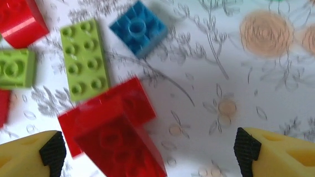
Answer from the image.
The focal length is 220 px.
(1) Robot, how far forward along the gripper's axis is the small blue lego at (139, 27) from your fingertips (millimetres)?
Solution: 91 millimetres
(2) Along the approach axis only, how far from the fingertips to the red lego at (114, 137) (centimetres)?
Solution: 2.1 centimetres
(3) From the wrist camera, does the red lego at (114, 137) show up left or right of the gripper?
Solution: Left
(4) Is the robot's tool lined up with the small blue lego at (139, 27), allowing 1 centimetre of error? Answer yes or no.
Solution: No
